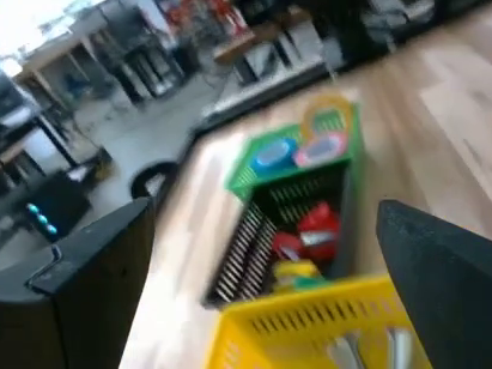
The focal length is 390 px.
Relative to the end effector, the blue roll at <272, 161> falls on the right.
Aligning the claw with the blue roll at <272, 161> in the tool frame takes 30 millimetres right and 100 millimetres down.
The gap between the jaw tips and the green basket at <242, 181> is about 344 millimetres.
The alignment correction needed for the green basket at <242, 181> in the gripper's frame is 4 millimetres left and 126 millimetres down.
